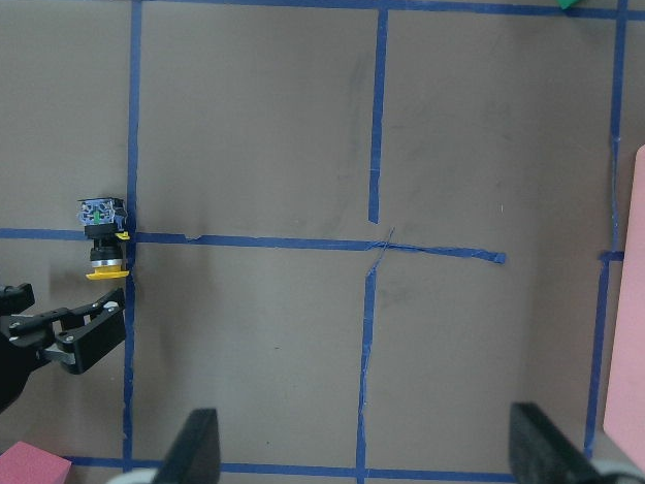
Q: camera to point (44, 250) distance pls
A: 48.6 centimeters
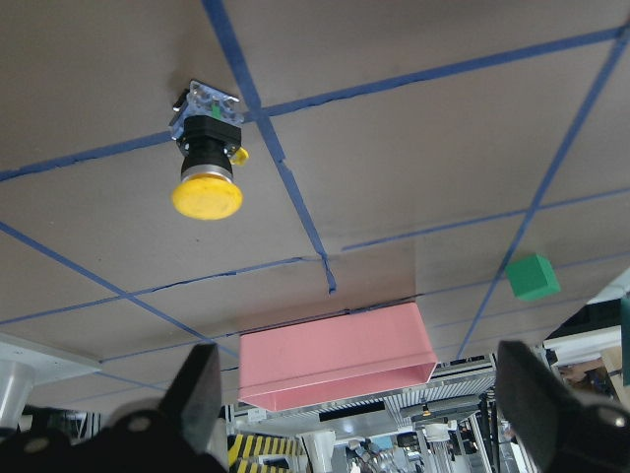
Q: camera to point (145, 208) distance pls
A: 38.8 centimeters
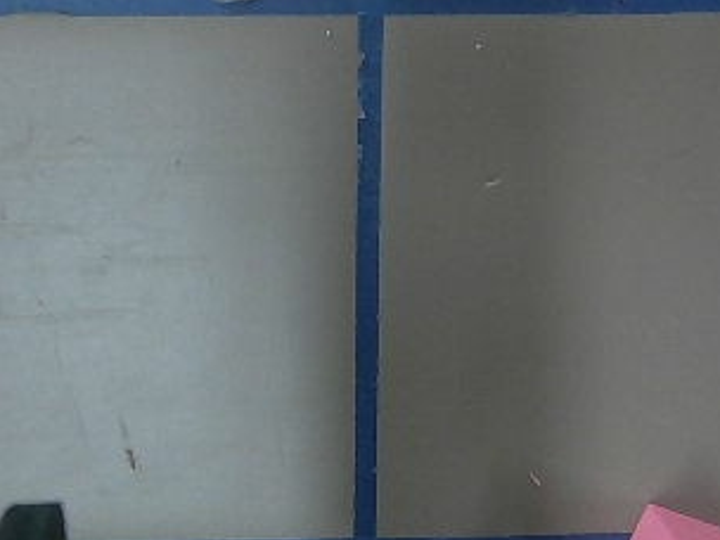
Q: camera to point (155, 287) distance pls
A: 46.2 centimeters
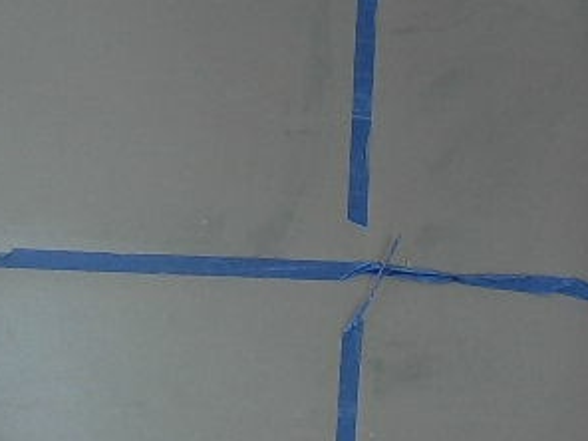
Q: camera to point (348, 116) distance pls
A: 46.4 centimeters
